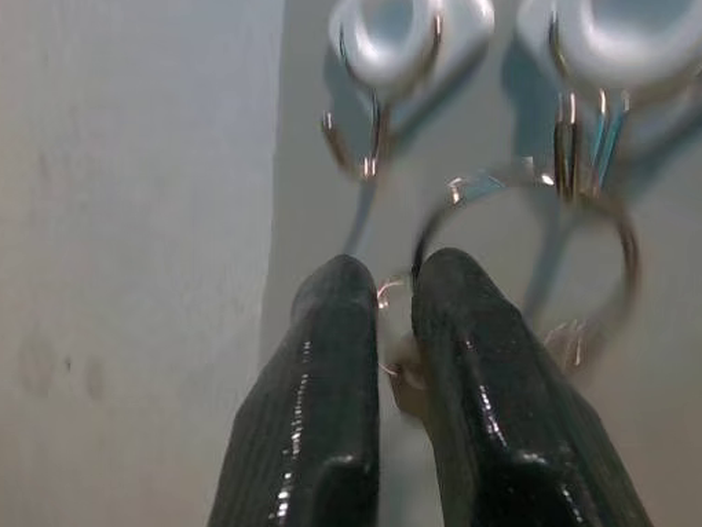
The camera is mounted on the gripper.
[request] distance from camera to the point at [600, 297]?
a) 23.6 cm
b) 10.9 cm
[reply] b
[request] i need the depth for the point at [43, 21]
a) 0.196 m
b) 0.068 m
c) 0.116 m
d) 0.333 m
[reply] d
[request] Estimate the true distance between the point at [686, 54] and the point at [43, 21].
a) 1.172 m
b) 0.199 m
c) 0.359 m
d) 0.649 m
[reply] c
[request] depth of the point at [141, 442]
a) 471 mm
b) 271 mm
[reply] b
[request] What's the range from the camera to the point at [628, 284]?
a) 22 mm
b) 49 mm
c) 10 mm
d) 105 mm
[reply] d
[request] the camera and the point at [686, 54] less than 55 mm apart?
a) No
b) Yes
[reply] a
